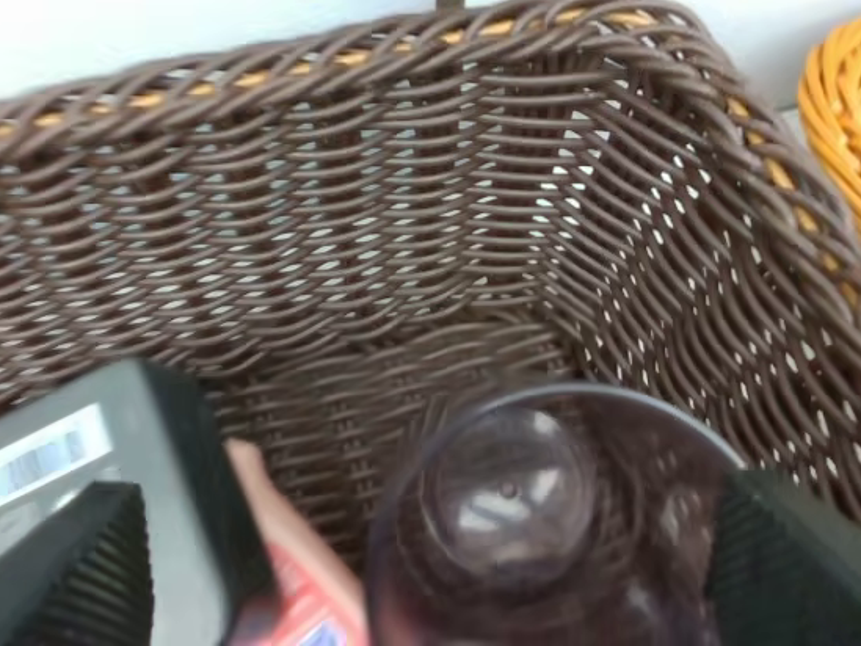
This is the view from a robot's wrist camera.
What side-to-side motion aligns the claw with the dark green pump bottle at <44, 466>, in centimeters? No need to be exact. Something like 8 cm left.
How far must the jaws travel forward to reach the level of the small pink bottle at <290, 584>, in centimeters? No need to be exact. The small pink bottle at <290, 584>: 7 cm.
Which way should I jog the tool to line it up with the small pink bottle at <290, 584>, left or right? Left for the small pink bottle at <290, 584>.
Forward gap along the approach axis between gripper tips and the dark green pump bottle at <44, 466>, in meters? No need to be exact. Approx. 0.06 m.
